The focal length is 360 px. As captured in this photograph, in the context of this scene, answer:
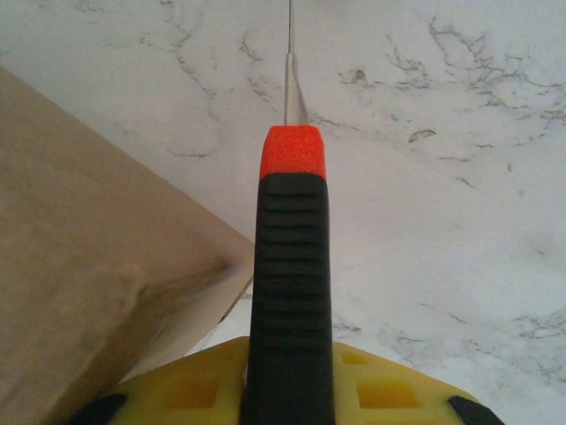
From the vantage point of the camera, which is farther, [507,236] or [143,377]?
[507,236]

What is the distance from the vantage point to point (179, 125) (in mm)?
196

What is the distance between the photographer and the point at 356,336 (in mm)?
184

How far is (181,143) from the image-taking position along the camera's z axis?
0.195 m

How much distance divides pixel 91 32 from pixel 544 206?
0.260 meters

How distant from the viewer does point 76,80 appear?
0.654 ft

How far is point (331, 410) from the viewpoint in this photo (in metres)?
0.060

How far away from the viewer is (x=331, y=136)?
0.192 meters

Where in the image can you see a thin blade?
[289,82]

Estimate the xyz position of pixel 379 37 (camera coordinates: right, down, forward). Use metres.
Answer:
(0.052, -0.094, 0.195)

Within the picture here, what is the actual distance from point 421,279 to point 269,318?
140 mm

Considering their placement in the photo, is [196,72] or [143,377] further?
[196,72]

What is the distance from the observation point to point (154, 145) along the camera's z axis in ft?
0.641

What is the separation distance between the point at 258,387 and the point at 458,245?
15.6 centimetres

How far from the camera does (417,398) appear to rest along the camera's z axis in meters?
0.070

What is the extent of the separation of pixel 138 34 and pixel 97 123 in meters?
0.054

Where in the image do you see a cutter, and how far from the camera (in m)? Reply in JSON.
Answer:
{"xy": [290, 299], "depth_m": 0.069}

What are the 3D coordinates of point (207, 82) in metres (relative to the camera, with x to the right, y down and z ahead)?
(-0.041, -0.070, 0.197)

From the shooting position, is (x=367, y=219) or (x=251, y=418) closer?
(x=251, y=418)

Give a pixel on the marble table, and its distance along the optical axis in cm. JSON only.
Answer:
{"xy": [472, 179], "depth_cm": 18.8}
